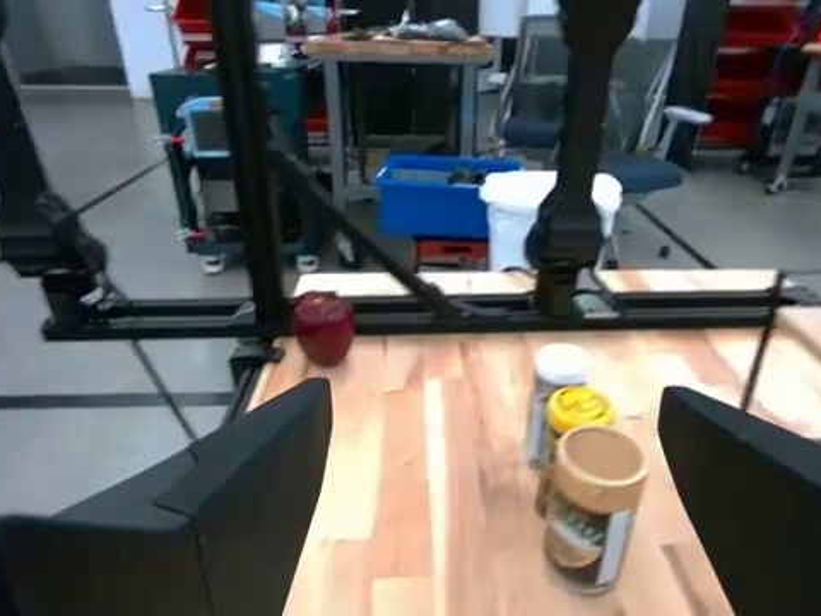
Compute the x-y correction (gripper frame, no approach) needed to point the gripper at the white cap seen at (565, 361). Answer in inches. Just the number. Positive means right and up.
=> 3, -6
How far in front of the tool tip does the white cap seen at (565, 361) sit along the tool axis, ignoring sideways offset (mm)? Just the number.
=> 330
